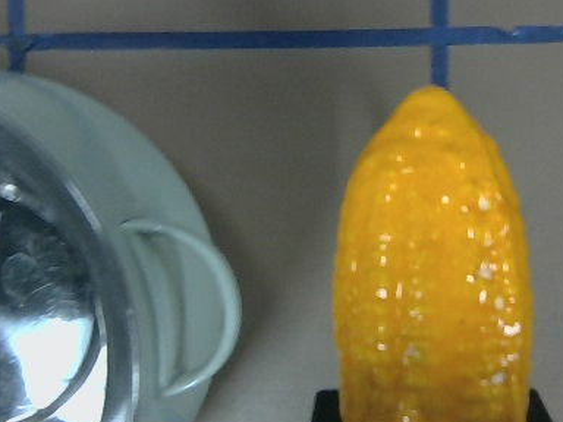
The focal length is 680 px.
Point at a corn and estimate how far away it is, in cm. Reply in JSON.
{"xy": [434, 320], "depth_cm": 12.5}
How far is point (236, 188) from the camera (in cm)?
38.8
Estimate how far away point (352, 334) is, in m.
0.132
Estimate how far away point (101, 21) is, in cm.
38.5
